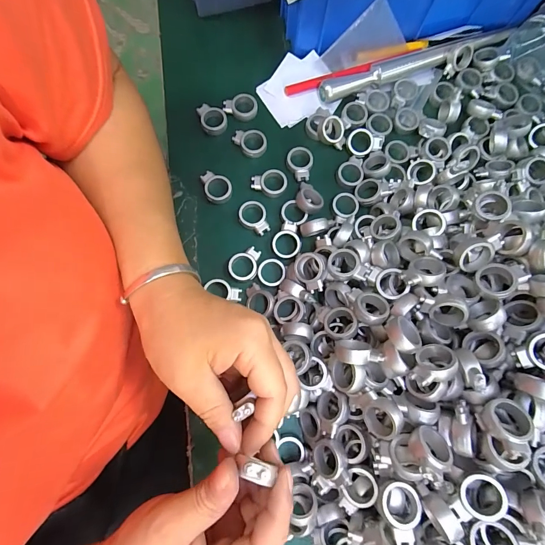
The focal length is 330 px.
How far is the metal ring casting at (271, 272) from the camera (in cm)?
30.0
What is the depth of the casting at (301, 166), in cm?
32.8
